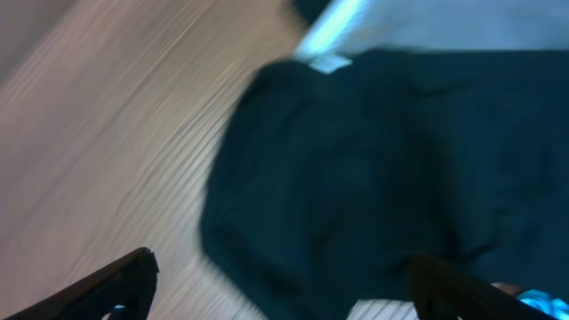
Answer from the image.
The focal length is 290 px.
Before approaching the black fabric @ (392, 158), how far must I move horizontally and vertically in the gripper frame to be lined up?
right 10.8 cm and down 4.7 cm
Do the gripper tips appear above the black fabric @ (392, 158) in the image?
nope
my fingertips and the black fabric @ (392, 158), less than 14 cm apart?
nope
